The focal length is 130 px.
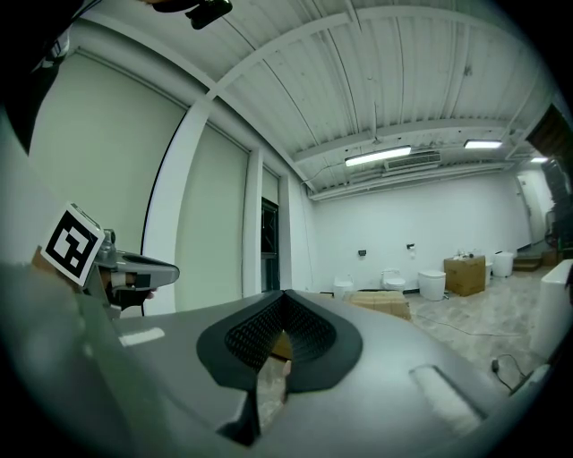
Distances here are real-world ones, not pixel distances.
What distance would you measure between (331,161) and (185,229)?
2672 millimetres

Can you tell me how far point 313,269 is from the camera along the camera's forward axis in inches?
112.77

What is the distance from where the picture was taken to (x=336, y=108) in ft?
4.616

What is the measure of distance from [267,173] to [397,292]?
93.42 inches

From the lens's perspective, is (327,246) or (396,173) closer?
(396,173)

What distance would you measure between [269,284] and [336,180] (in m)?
2.784

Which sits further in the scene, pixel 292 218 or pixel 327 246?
pixel 327 246

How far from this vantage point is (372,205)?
2.827 meters

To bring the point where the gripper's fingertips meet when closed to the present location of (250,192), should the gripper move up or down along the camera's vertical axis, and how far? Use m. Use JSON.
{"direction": "up", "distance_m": 0.500}

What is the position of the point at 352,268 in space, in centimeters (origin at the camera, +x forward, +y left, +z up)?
(280.2, -154.8, -92.2)

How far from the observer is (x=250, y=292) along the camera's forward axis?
4.549 ft

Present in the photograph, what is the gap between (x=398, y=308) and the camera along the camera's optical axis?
0.704m

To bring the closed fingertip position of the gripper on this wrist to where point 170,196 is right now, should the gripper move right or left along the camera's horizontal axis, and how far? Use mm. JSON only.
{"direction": "left", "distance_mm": 809}

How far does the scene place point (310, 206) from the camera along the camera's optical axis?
3260 mm

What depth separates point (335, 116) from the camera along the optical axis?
5.031ft

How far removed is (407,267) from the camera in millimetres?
2209

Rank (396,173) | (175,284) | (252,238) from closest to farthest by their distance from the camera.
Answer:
(175,284), (252,238), (396,173)

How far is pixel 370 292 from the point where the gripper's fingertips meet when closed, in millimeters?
1285

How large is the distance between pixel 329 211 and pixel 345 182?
2.815 feet

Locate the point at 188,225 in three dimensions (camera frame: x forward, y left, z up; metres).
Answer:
(1.043, 0.828, 0.018)

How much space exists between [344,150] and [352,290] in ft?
8.613

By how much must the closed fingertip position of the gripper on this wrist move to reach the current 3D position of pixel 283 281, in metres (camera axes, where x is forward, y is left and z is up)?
(2.005, -0.003, -0.812)

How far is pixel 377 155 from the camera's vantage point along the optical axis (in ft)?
5.771

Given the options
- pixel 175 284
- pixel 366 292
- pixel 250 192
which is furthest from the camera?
pixel 250 192

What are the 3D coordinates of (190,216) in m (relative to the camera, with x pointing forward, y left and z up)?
(1.065, 0.827, 0.098)

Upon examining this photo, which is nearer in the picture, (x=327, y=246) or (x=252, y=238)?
(x=252, y=238)

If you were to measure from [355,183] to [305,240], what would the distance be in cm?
169.8
